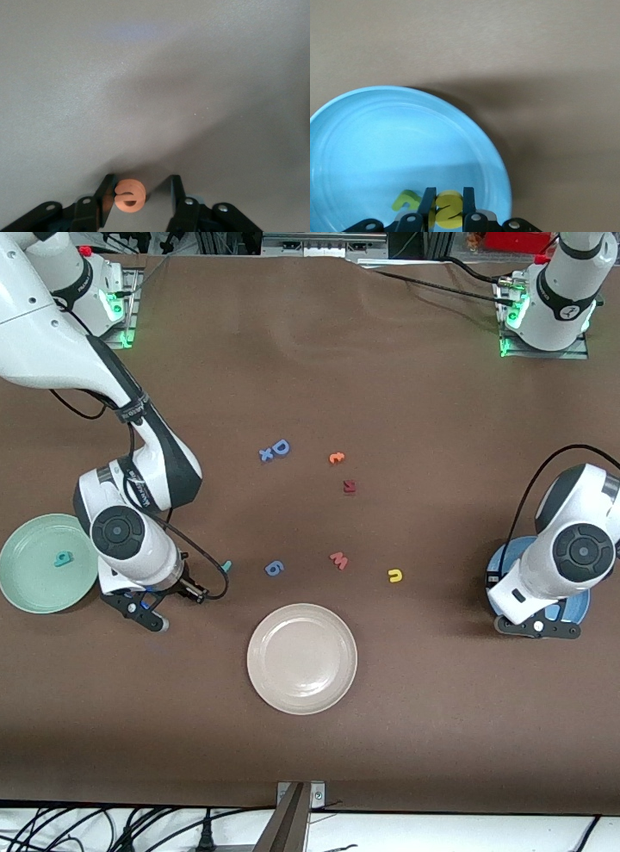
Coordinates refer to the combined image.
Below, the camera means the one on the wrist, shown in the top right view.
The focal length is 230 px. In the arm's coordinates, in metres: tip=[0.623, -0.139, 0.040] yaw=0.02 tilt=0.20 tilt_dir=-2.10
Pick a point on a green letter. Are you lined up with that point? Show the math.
Green letter: at (406, 201)
Going straight down, the gripper lands at: (448, 200)
Gap right in the image ~ -0.047 m
Gap up in the image ~ -0.028 m
Image right, in the arm's axes = (cos(yaw), sin(yaw)) = (cos(0.02), sin(0.02)) = (1.000, 0.020)
Image up, in the arm's axes = (-sin(yaw), cos(yaw)) = (-0.020, 1.000)
Move = gap right * image right + gap up * image up = -0.047 * (1.000, 0.020) + (-0.028) * (-0.020, 1.000) = (-0.046, -0.029) m
New position = tip + move = (0.623, -0.139) + (-0.046, -0.029) = (0.577, -0.168) m
Length of the move = sqrt((-0.046)**2 + (-0.029)**2) = 0.054 m
Lined up (within 0.02 m)? 0.054 >= 0.02, so no
